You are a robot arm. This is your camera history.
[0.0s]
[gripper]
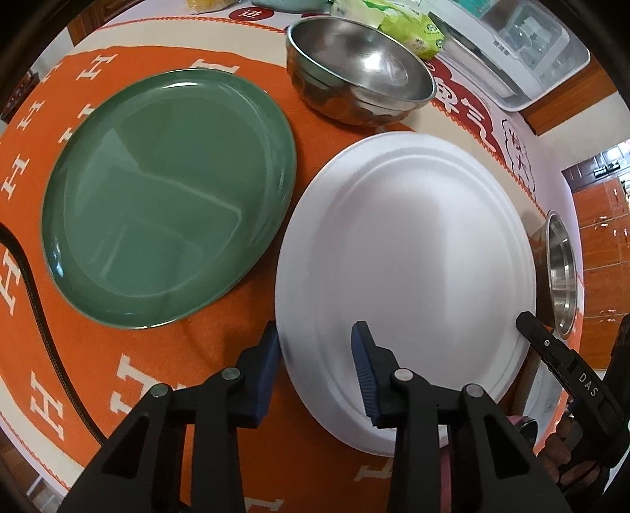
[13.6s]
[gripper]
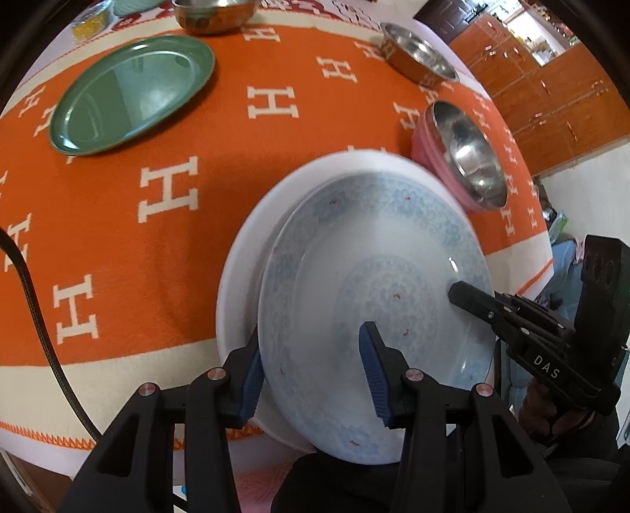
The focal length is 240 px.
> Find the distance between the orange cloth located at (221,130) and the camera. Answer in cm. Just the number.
16.2
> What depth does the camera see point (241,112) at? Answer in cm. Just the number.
17.0
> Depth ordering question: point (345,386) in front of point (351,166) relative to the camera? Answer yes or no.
yes
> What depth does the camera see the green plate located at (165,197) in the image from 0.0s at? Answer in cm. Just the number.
11.8
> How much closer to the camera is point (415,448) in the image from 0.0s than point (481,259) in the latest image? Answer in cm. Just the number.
10.2
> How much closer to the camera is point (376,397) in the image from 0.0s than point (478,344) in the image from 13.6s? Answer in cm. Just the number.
7.3
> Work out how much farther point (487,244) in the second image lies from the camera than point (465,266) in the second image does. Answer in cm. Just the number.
9.8
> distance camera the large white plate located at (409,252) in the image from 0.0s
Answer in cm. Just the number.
14.7
